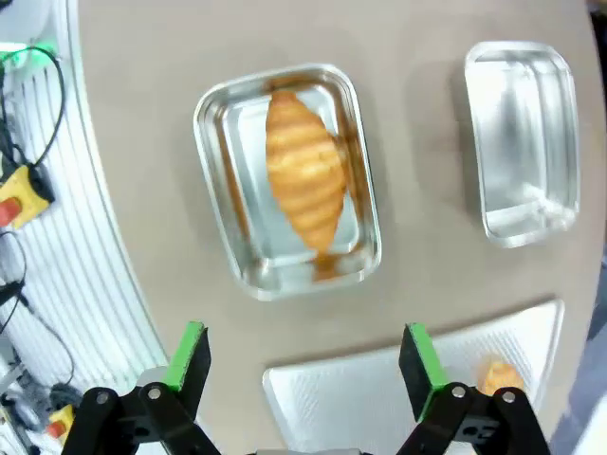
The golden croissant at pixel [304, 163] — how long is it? Approx. 14.8 cm.
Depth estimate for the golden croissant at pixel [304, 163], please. Approx. 27.1 cm.
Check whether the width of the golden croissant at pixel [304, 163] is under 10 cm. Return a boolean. True
